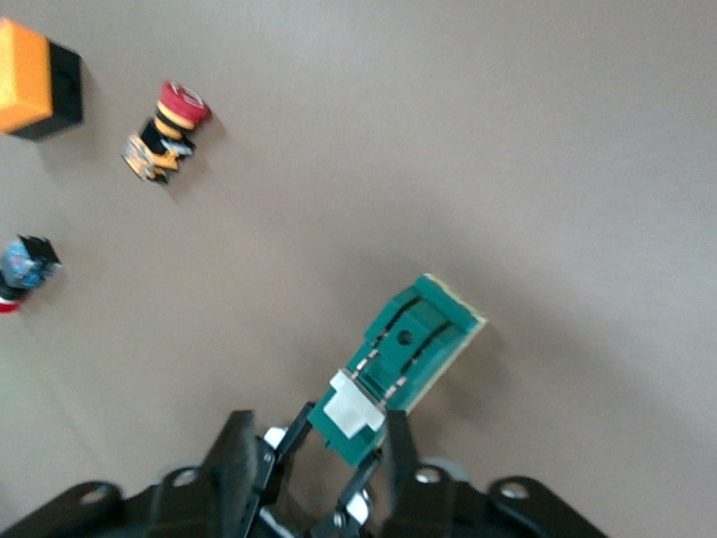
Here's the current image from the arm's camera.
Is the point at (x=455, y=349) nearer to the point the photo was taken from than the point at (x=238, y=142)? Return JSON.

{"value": true}

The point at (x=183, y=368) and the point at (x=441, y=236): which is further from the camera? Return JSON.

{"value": "point at (x=183, y=368)"}

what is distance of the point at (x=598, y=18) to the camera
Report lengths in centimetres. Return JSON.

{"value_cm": 27.5}

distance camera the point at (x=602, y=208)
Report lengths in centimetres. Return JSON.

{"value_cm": 27.2}

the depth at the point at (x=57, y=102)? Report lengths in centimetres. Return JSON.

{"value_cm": 43.0}

